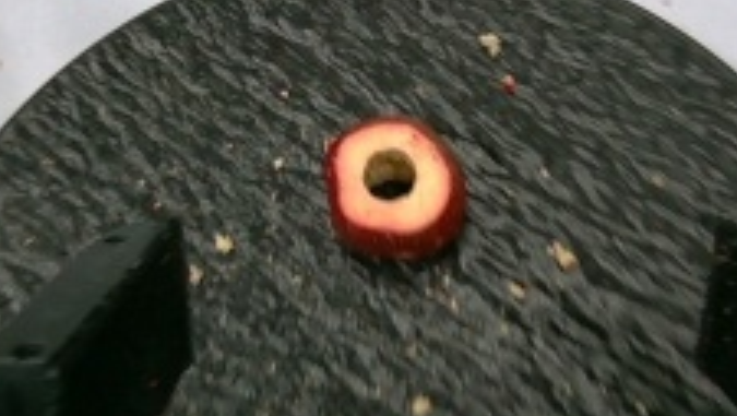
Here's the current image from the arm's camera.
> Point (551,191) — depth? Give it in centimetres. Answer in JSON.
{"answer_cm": 15.4}
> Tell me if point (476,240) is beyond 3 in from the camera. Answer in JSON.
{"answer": true}
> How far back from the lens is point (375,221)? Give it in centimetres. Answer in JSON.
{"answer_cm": 14.3}
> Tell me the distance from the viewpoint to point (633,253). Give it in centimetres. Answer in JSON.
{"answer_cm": 14.7}
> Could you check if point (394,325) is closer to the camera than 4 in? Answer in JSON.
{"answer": false}
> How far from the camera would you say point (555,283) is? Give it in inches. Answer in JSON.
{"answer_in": 5.9}
